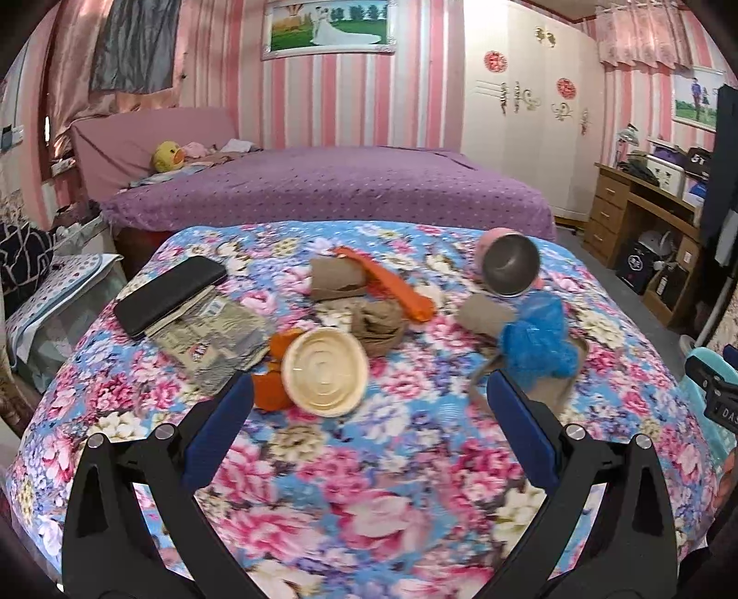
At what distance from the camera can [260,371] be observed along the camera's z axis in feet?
0.716

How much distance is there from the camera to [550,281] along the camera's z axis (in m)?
0.337

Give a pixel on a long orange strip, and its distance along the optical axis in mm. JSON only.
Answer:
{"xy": [392, 288], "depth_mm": 269}

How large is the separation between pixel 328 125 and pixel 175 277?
2.755m

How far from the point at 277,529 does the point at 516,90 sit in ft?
9.078

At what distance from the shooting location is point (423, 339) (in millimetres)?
254

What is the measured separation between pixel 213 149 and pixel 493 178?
229.9 centimetres

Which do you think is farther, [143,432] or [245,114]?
[245,114]

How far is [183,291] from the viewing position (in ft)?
0.917

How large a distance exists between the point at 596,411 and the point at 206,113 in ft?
9.888

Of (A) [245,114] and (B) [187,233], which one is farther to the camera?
(A) [245,114]

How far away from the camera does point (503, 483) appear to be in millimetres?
136

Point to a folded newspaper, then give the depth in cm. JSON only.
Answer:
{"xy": [212, 341], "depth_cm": 22.3}

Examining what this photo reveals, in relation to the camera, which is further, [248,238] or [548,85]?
[548,85]

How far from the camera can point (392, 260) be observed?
1.203 ft

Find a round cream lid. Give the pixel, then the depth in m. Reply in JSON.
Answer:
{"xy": [325, 371], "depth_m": 0.193}

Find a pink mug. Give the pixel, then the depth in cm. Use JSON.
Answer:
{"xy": [510, 265], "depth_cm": 33.6}

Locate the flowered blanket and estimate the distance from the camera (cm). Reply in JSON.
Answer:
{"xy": [369, 484], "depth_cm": 14.3}

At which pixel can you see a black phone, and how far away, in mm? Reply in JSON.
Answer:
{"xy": [171, 295], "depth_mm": 271}

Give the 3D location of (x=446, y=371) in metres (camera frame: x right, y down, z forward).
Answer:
(0.064, 0.063, 0.221)

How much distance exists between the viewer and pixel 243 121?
2.412 m

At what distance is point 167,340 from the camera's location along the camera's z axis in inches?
8.48

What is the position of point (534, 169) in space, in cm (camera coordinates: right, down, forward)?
(149.0, -111.7, 207.7)
